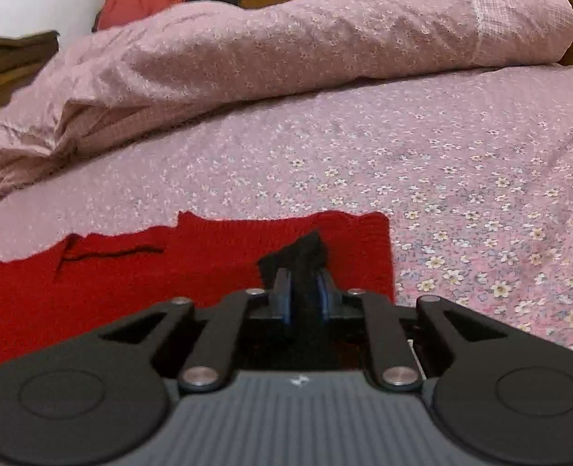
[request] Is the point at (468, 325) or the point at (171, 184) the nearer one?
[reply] The point at (468, 325)
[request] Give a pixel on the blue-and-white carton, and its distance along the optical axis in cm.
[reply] No blue-and-white carton in view
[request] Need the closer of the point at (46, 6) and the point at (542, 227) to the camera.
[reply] The point at (542, 227)
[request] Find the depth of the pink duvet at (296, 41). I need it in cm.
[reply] 46.1 centimetres
